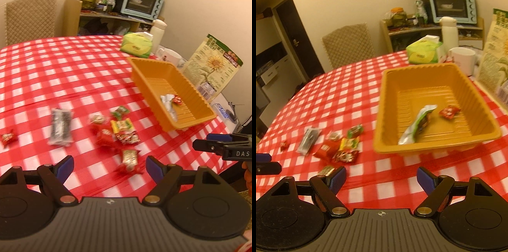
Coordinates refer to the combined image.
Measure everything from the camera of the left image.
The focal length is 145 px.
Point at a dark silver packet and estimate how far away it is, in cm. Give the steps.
Position in the image: (60, 127)
Edges: (51, 126), (71, 128)
Size in the image = √((71 − 51)² + (128 − 126)²) = 20 px
Real size ≈ 4.0 cm
Distance = focal length × real size ÷ size in the image = 145 × 4.0 ÷ 20 = 29.0 cm
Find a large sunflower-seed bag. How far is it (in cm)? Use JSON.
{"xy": [213, 68], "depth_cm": 44.0}
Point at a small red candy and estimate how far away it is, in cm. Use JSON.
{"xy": [177, 100], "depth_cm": 43.0}
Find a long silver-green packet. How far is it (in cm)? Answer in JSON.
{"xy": [167, 101], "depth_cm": 39.3}
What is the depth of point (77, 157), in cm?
26.2
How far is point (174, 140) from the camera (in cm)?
33.9
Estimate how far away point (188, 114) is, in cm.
42.2
